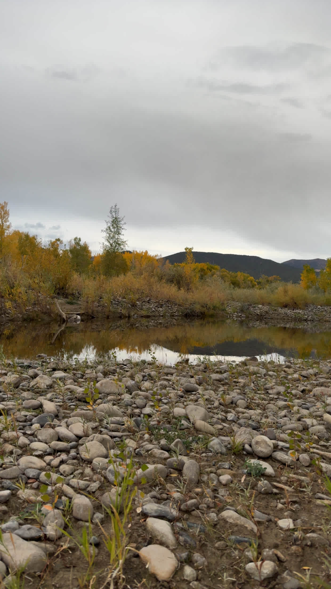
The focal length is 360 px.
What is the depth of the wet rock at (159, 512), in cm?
202.0
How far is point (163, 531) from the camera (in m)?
1.841
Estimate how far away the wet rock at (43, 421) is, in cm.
322.1
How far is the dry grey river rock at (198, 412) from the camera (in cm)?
351.0
